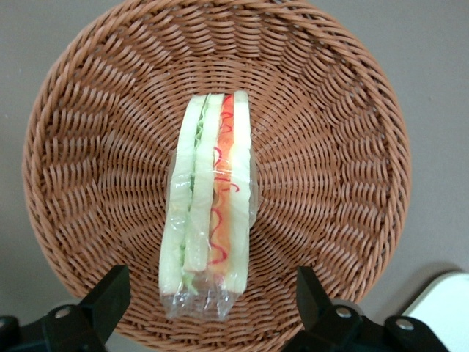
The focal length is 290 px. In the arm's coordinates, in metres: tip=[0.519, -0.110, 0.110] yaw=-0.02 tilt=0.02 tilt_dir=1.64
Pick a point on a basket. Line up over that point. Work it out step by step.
Basket: at (331, 144)
Spot straight below the gripper: (215, 270)
Error right in the picture ≈ 0.098 m
Error up in the picture ≈ 0.068 m
Picture right, in the arm's axes = (cos(yaw), sin(yaw)) = (cos(-0.02), sin(-0.02)) = (1.000, -0.020)
Picture up, in the arm's axes = (-sin(yaw), cos(yaw)) = (0.020, 1.000)
Move = error right × picture right + error up × picture up = 0.098 × (1.000, -0.020) + 0.068 × (0.020, 1.000) = (0.099, 0.066) m
New position = tip + move = (0.519, -0.110) + (0.099, 0.066) = (0.618, -0.044) m
Distance to move = √(0.099² + 0.066²) = 0.119 m
Lined up before moving (within 0.02 m)? 0.119 ≥ 0.02, so no
